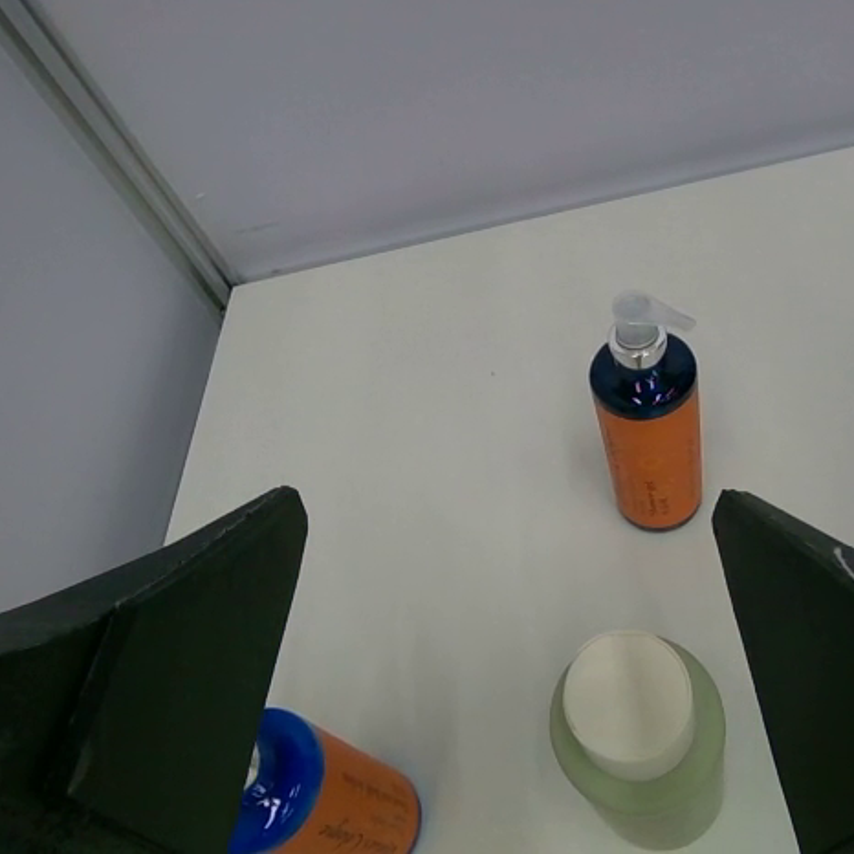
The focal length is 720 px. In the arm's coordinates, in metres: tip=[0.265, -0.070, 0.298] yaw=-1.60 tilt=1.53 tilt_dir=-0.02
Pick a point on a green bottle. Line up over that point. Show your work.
Green bottle: pixel (636, 715)
Where the gripper would land: (600, 705)
Error right in the picture: about 0.013 m
Error up in the picture: about -0.004 m
Picture right, in the arm's axes = (cos(yaw), sin(yaw)) = (cos(-1.60), sin(-1.60)) = (-0.029, -1.000)
Picture up, in the arm's axes = (-sin(yaw), cos(yaw)) = (1.000, -0.029)
Move = error right * picture right + error up * picture up = 0.013 * (-0.029, -1.000) + (-0.004) * (1.000, -0.029) = (-0.004, -0.013) m
New position = tip + move = (0.265, -0.070) + (-0.004, -0.013) = (0.261, -0.083) m
Length of the move = sqrt((-0.004)^2 + (-0.013)^2) = 0.014 m
Lined up before the move (within 0.02 m)? 0.014 < 0.02, so yes
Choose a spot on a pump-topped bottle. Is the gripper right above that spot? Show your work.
Pump-topped bottle: pixel (644, 385)
Where the gripper would land: (600, 705)
Error right in the picture: about 0.029 m
Error up in the picture: about 0.157 m
Picture right, in the arm's axes = (cos(yaw), sin(yaw)) = (cos(-1.60), sin(-1.60)) = (-0.029, -1.000)
Picture up, in the arm's axes = (-sin(yaw), cos(yaw)) = (1.000, -0.029)
Move = error right * picture right + error up * picture up = 0.029 * (-0.029, -1.000) + 0.157 * (1.000, -0.029) = (0.156, -0.034) m
New position = tip + move = (0.265, -0.070) + (0.156, -0.034) = (0.421, -0.104) m
Length of the move = sqrt(0.156^2 + (-0.034)^2) = 0.160 m
Lined up (within 0.02 m)? 0.160 >= 0.02, so no
